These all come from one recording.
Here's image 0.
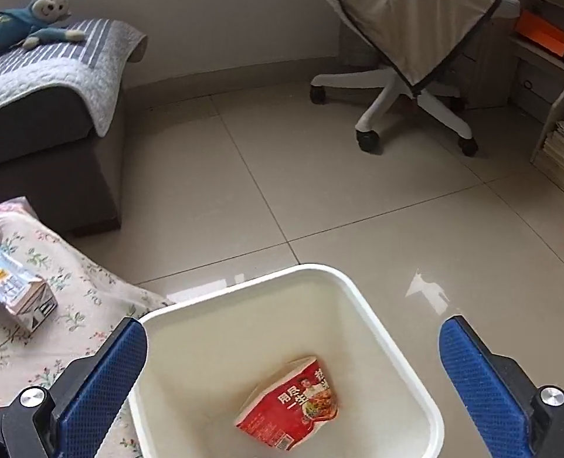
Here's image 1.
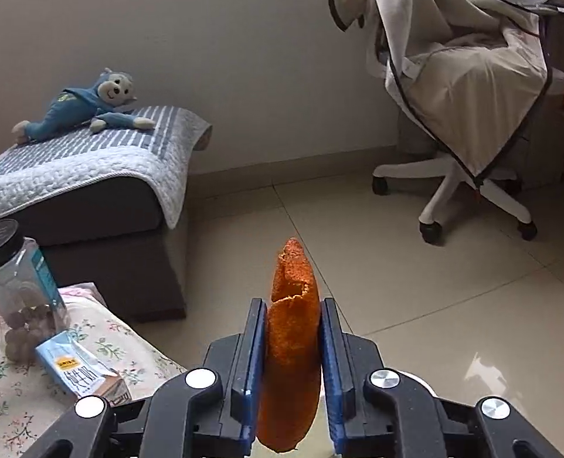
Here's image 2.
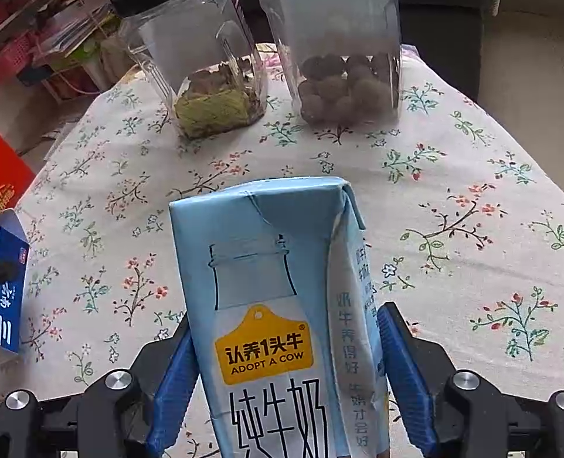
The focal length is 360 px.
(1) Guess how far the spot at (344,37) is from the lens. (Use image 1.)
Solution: Roughly 1120 mm.
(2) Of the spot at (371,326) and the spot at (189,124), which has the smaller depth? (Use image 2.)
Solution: The spot at (371,326).
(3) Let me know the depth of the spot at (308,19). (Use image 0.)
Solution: Roughly 1157 mm.
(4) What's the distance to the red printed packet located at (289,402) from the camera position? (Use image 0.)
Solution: Roughly 421 mm.
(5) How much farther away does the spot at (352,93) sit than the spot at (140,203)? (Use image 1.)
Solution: Roughly 633 mm.
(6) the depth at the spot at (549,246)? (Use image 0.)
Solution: Roughly 723 mm.
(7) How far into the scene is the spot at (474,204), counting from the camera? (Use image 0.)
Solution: Roughly 826 mm.
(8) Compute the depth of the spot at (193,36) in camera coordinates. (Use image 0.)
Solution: Roughly 1063 mm.
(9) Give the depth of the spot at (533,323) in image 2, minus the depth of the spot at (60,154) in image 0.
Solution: -393 mm.
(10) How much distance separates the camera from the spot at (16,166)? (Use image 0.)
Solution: Roughly 542 mm.
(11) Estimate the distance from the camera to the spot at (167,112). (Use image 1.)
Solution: Roughly 905 mm.
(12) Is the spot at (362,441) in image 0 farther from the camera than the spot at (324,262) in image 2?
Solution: Yep.
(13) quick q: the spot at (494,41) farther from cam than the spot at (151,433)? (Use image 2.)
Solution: Yep.
